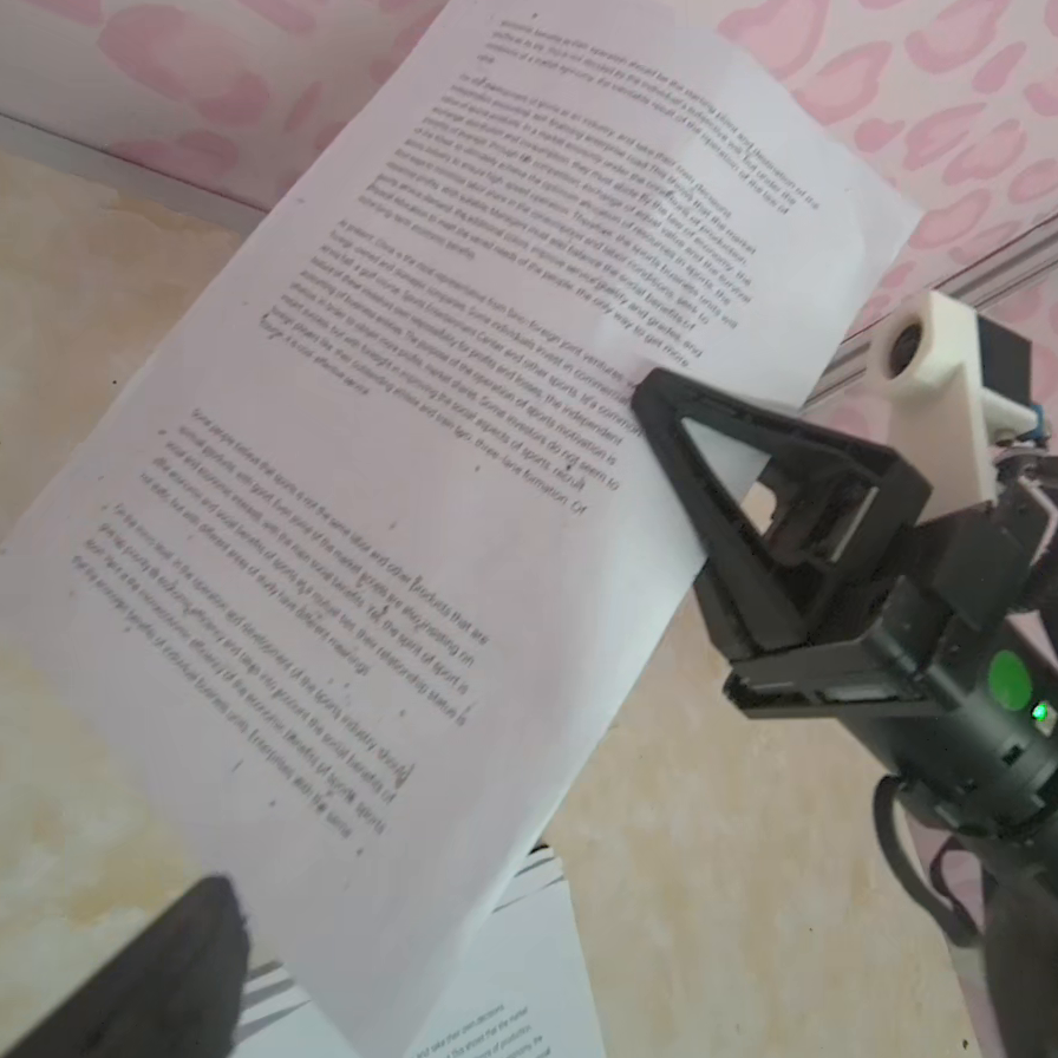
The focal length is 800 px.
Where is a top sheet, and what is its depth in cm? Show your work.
Pixel: (348, 567)
Edges: (179, 827), (775, 83)
Span in the image = sqrt((775 - 179)**2 + (827 - 83)**2) = 953 px
Real span ~ 28.5 cm
Distance = focal length * real span / span in the image = 800 * 28.5 / 953 = 23.9 cm
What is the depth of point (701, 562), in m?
0.229
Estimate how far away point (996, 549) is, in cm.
20.2
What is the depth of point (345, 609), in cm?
22.8
